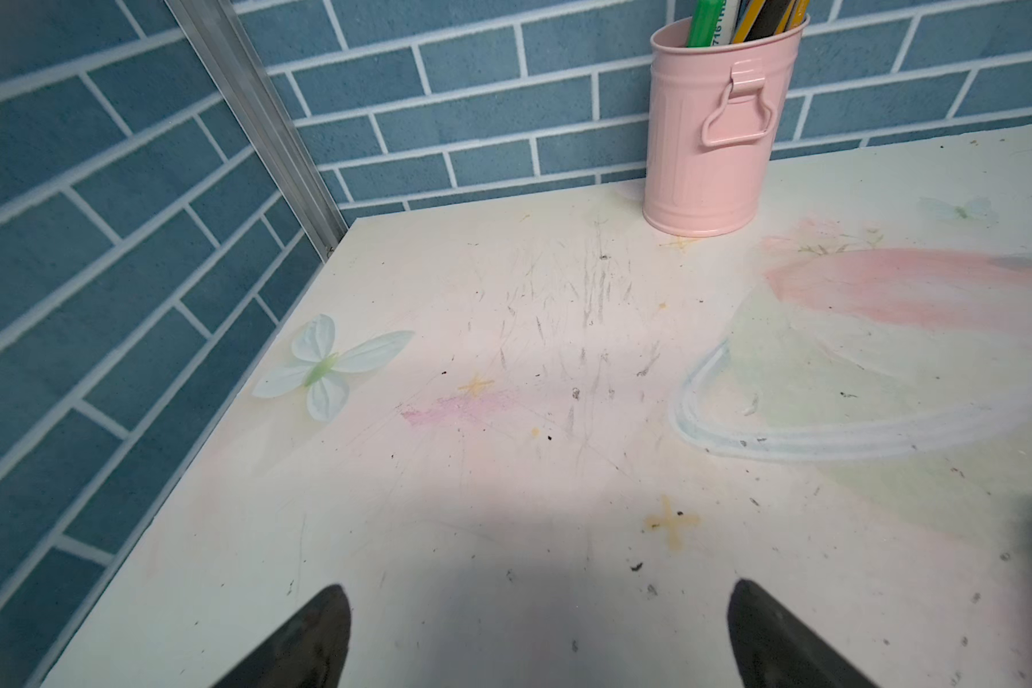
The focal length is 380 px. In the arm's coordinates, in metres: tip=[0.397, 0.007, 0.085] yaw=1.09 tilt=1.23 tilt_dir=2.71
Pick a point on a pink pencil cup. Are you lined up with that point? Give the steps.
Pink pencil cup: pixel (716, 89)
Spot straight below the gripper: (558, 664)
Gap right in the picture ≈ 0.123 m
Gap up in the picture ≈ 0.265 m
Picture right, in the arm's axes = (cos(yaw), sin(yaw)) = (cos(1.09), sin(1.09)) = (0.462, 0.887)
Picture up, in the arm's axes = (-sin(yaw), cos(yaw)) = (-0.887, 0.462)
Move = gap right * picture right + gap up * picture up = 0.123 * (0.462, 0.887) + 0.265 * (-0.887, 0.462) = (-0.178, 0.232) m
Target = tip + move = (0.397, 0.007) + (-0.178, 0.232) = (0.219, 0.239) m
Length of the move = sqrt((-0.178)^2 + 0.232^2) = 0.292 m
Lined up (within 0.02 m)? 0.292 >= 0.02, so no
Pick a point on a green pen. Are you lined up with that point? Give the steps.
Green pen: pixel (705, 22)
Spot straight below the gripper: (558, 664)
Gap right in the picture ≈ 0.113 m
Gap up in the picture ≈ 0.271 m
Picture right, in the arm's axes = (cos(yaw), sin(yaw)) = (cos(1.09), sin(1.09)) = (0.462, 0.887)
Picture up, in the arm's axes = (-sin(yaw), cos(yaw)) = (-0.887, 0.462)
Move = gap right * picture right + gap up * picture up = 0.113 * (0.462, 0.887) + 0.271 * (-0.887, 0.462) = (-0.188, 0.225) m
Target = tip + move = (0.397, 0.007) + (-0.188, 0.225) = (0.209, 0.232) m
Length of the move = sqrt((-0.188)^2 + 0.225^2) = 0.293 m
Lined up (within 0.02 m)? 0.293 >= 0.02, so no
